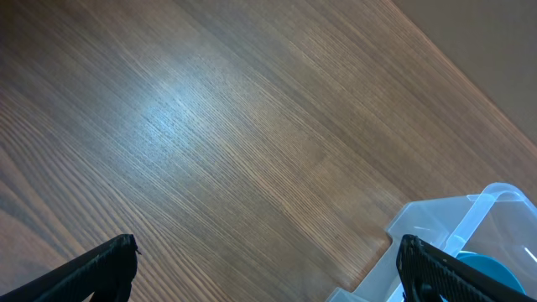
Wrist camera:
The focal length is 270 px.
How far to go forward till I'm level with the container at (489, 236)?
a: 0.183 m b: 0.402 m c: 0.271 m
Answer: a: 0.183 m
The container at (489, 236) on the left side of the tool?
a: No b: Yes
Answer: a: No
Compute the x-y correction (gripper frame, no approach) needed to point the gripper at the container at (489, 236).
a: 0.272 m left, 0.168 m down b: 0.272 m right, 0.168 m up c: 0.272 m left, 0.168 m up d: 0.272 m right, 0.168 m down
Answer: d: 0.272 m right, 0.168 m down
